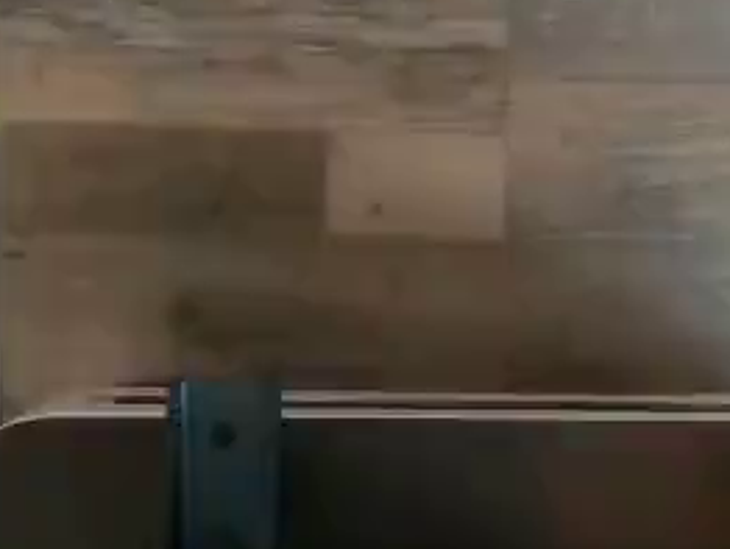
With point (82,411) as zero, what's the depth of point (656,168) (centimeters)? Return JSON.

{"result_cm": 31.1}

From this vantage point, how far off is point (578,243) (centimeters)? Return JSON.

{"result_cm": 98.7}

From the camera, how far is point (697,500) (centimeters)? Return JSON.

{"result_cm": 66.3}

